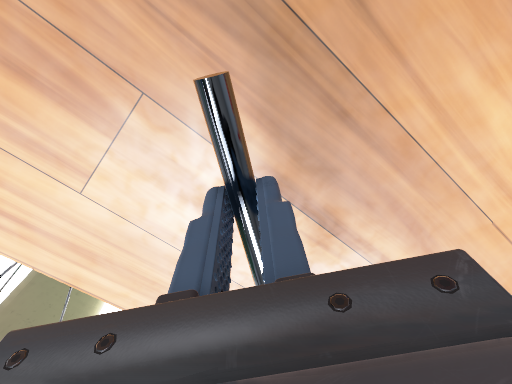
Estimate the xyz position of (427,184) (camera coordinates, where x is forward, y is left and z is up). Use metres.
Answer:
(0.300, -0.184, 0.008)

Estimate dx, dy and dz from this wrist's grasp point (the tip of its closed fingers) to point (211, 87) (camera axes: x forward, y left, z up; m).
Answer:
(-0.037, 0.012, 0.046)

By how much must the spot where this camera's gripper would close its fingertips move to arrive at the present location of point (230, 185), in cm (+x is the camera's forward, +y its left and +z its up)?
(-1.4, 0.6, 0.6)

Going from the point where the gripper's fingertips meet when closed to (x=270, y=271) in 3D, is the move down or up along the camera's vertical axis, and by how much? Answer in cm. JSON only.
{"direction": "down", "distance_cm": 2.2}

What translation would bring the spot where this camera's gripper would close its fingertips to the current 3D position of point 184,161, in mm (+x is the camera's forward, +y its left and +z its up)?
(126, 65, 33)

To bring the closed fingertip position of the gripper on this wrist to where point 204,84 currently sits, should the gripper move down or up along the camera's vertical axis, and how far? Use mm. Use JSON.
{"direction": "up", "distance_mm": 47}

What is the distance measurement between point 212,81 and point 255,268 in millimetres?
104

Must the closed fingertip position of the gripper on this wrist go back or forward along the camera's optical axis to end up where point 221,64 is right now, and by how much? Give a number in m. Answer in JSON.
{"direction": "forward", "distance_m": 0.086}

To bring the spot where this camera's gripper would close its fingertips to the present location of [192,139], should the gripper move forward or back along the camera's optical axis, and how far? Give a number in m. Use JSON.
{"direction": "forward", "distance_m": 0.116}

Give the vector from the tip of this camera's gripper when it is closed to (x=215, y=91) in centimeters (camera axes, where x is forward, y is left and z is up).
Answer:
(-3.6, 1.1, 4.5)

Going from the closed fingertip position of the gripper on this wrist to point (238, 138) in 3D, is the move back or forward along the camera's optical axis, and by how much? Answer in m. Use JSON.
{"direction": "back", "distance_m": 0.024}

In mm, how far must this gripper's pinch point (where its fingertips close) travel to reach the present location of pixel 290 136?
137

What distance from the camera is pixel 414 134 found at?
0.898 feet

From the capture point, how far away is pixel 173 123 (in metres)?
0.261

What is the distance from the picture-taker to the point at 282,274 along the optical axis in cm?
8.3

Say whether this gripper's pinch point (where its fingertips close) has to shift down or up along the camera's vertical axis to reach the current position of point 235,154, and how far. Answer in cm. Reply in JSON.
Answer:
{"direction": "up", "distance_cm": 2.0}

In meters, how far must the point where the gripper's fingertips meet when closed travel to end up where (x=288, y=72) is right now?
0.145

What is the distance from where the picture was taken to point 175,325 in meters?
0.060
